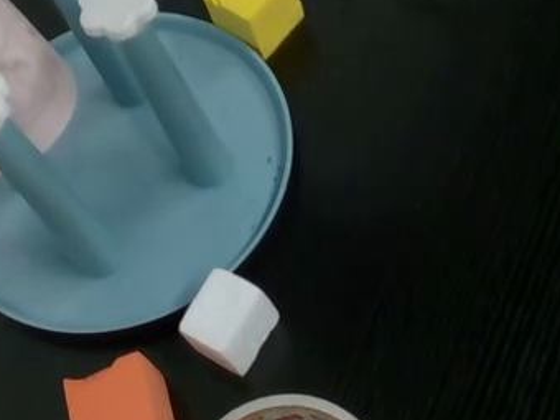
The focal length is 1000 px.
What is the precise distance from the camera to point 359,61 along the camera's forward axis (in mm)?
540

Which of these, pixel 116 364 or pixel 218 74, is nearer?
pixel 116 364

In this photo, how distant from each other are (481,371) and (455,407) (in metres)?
0.020

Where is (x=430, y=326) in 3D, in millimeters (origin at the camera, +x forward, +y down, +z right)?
(453, 53, 68)

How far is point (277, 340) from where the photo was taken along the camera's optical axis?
46.5 centimetres

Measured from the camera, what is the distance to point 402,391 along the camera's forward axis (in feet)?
1.444

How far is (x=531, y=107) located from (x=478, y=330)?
12.4 centimetres

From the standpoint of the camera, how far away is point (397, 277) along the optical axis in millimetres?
470

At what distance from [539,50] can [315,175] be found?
133 millimetres

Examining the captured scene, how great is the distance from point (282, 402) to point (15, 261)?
168 millimetres

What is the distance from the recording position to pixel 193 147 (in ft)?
1.597

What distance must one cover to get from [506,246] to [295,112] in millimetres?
135

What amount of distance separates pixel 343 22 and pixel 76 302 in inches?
8.34

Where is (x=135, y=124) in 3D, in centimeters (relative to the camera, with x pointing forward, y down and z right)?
(54.8, -4.7, -7.9)

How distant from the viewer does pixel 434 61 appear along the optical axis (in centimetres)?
53.0

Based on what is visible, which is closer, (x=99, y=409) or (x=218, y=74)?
(x=99, y=409)

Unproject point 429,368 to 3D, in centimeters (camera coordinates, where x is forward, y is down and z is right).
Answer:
(44.4, 7.0, 6.6)

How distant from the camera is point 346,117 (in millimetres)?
523

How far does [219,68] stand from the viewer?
556mm

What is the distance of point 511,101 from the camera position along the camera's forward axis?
19.99 inches
